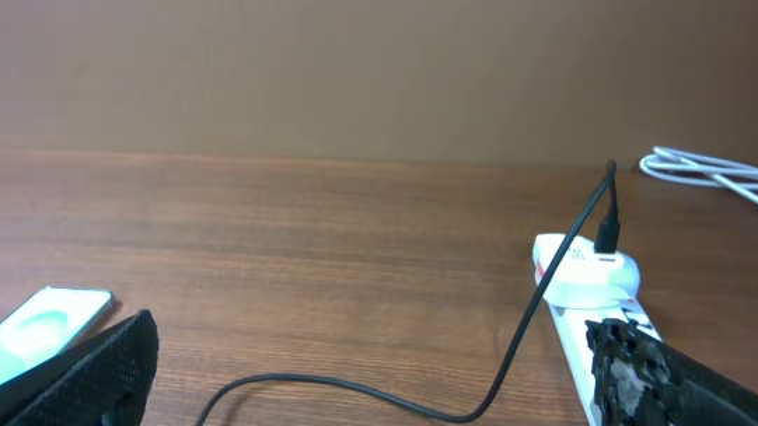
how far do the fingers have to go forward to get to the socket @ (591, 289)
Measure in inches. 7.6 in
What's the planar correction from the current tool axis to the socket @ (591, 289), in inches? Right: 6.1 in and down: 5.6 in
